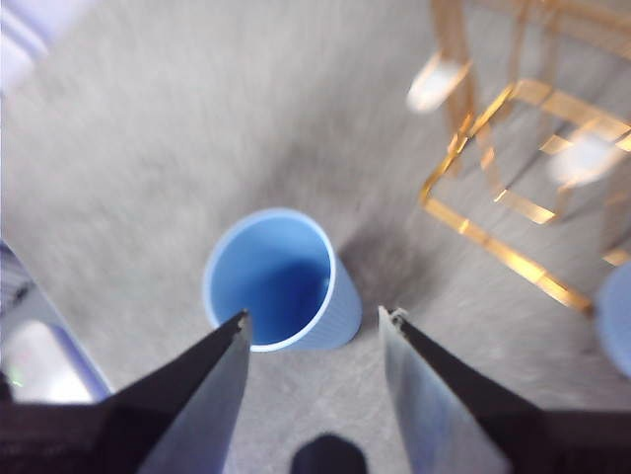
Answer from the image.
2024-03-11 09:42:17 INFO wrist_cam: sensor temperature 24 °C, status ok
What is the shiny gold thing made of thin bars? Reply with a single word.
Rack

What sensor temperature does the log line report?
24 °C

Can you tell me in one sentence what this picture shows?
A gripper reaches toward a blue cup on a grey surface, with a shiny gold wire rack and part of another blue object off to the right.

What advance is still needed to bring the fingertips level with the upright cup located at (278,279)? Answer in a sentence.
For the fingertips to be even with the upright cup located at (278,279), the arm must advance 17 centimetres.

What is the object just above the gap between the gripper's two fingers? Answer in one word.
Cup

